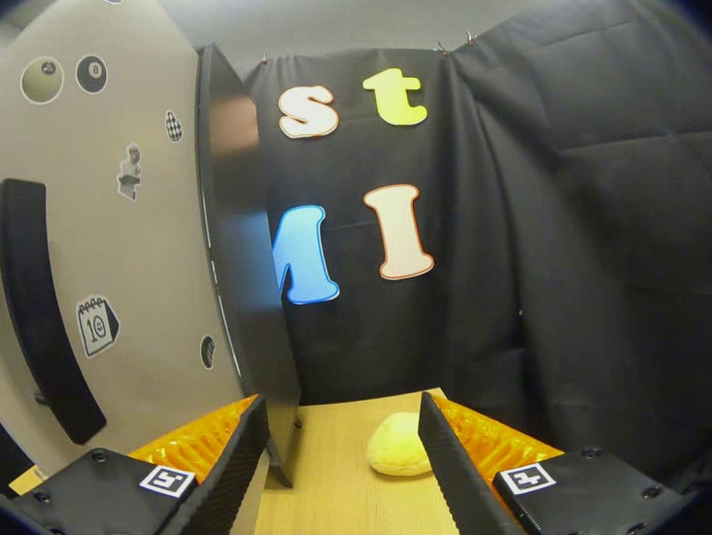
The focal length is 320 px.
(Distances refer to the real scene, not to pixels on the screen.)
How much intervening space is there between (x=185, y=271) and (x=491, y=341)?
863 millimetres

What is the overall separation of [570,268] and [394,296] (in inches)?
19.92

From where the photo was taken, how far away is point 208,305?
350 millimetres

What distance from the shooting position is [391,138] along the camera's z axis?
913 mm

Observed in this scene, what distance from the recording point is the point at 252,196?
1.894 ft

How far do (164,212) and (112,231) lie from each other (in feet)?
0.300

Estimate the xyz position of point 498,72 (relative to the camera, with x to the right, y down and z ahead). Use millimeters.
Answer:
(475, -721, 750)

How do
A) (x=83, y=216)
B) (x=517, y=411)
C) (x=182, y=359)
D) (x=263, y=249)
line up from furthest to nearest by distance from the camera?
1. (x=517, y=411)
2. (x=263, y=249)
3. (x=182, y=359)
4. (x=83, y=216)

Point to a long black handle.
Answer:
(38,305)

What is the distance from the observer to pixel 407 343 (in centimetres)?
89.2

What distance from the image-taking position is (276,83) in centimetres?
86.8

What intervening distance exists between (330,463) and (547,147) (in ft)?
3.368

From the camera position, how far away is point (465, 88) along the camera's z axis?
2.940ft

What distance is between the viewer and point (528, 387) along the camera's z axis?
31.57 inches

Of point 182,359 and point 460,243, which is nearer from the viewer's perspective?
point 182,359

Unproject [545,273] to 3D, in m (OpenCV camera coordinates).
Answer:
(0.524, 0.017, 0.749)

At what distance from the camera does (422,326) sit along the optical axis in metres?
0.898
